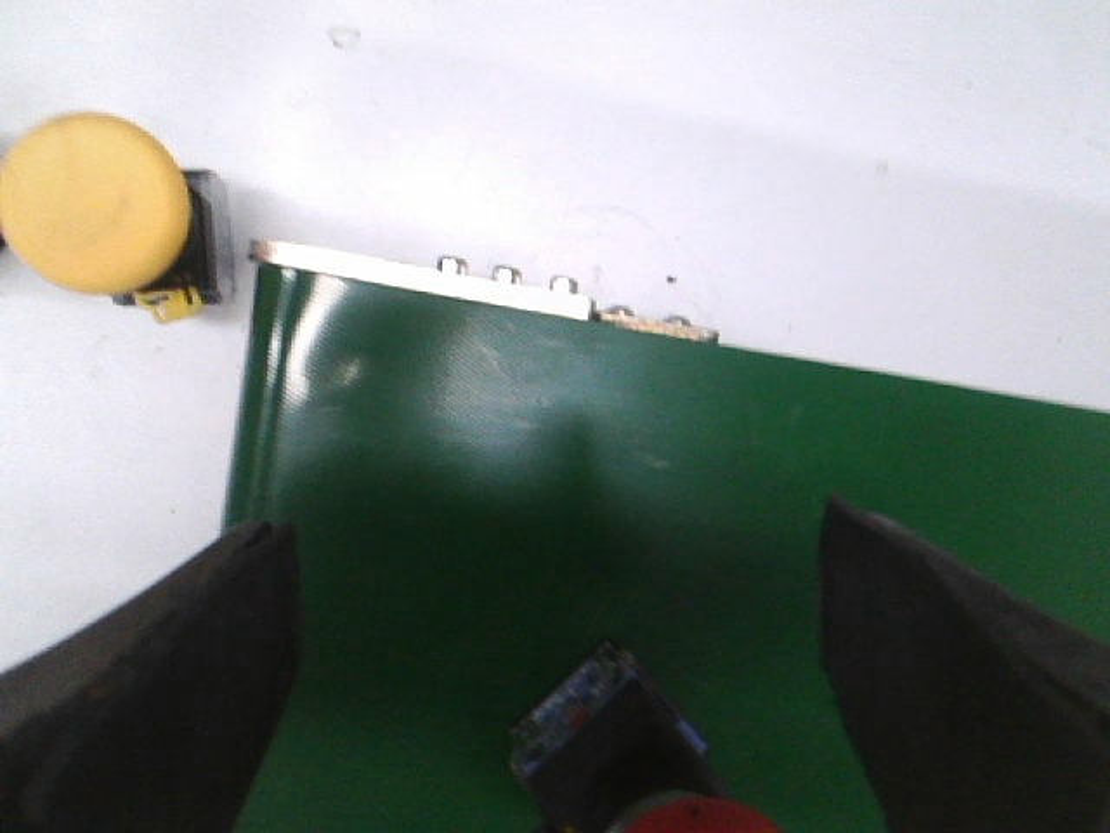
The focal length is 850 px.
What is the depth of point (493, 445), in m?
0.204
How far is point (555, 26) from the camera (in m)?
0.273
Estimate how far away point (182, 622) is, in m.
0.082
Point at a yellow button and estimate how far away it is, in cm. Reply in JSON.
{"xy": [94, 195], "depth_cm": 18.2}
